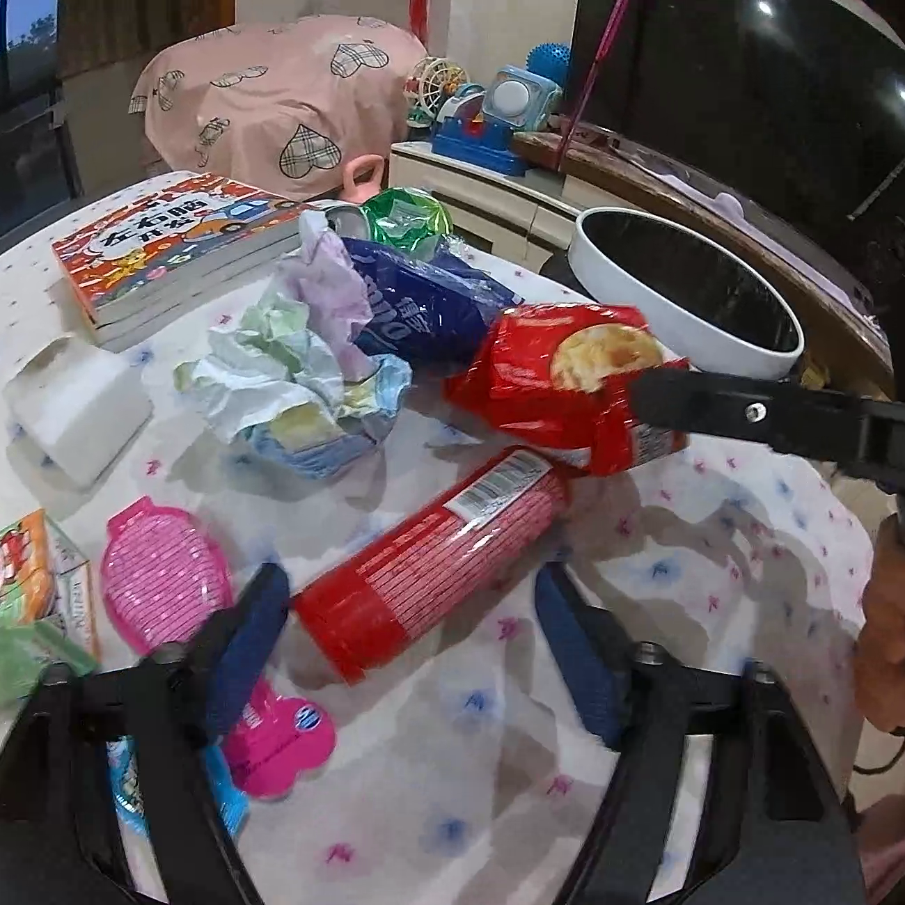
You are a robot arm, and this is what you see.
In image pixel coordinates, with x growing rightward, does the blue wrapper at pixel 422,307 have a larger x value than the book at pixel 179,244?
Yes
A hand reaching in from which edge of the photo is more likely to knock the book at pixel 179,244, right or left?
Left
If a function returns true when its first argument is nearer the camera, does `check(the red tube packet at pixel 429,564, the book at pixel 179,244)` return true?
Yes
